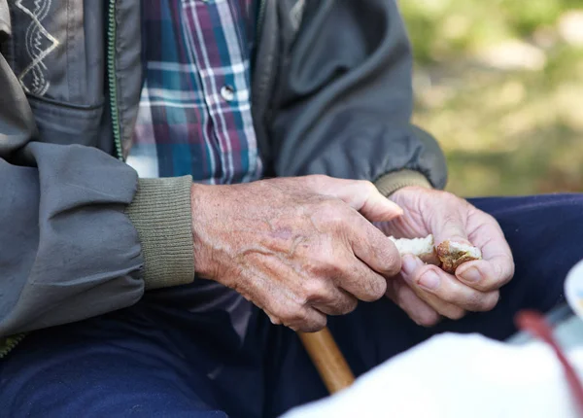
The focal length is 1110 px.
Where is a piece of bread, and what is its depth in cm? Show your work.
Pixel: (439, 252)
Opposite edges: (394, 244), (480, 259)
Span in pixels = √((480 − 394)² + (259 − 244)²) = 87 px
Real span ≈ 5.0 cm
Distance = focal length × real span ÷ span in pixels = 1110 × 5.0 ÷ 87 = 63.8 cm
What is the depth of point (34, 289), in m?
0.576
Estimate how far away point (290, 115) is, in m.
0.773
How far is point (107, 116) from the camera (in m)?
0.667
